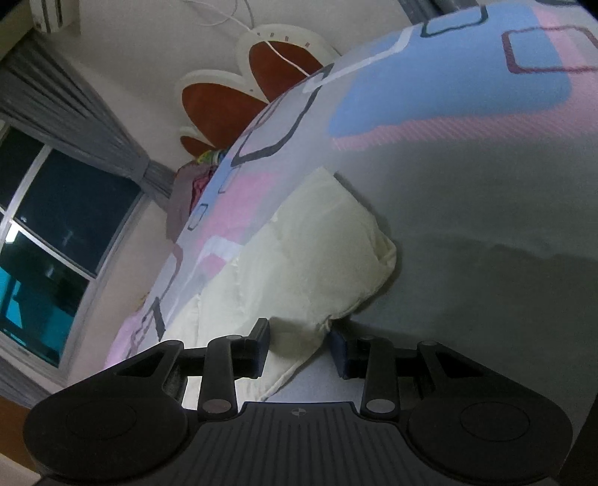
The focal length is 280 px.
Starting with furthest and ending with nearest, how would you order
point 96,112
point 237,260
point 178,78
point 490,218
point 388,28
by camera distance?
point 96,112 → point 178,78 → point 388,28 → point 237,260 → point 490,218

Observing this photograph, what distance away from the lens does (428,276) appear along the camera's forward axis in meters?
0.122

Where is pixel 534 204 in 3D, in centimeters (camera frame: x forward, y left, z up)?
(9.2, -10.5, 2.5)

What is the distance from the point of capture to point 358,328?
0.452 ft

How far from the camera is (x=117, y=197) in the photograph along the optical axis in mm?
1555

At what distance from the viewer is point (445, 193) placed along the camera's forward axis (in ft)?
0.444

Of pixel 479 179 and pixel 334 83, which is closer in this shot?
pixel 479 179

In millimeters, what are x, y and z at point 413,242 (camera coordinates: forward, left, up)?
(138, -59, 9)

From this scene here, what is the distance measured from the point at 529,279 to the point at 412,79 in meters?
0.226

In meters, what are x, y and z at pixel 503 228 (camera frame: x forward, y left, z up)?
(0.101, -0.090, 0.014)

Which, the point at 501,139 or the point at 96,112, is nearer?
the point at 501,139

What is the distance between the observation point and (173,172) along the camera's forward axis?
1675mm

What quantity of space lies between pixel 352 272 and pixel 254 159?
355 mm

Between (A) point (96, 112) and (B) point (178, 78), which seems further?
(A) point (96, 112)

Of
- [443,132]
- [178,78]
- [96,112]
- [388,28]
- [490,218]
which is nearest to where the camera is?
[490,218]

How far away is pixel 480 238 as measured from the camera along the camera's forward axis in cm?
10.9

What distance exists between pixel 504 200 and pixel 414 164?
0.234 feet

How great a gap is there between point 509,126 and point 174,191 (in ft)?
5.274

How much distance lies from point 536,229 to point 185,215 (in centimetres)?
139.8

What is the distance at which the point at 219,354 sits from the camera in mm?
85

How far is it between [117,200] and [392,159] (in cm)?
191.5

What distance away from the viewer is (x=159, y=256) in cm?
171.7

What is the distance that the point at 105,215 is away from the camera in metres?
1.523
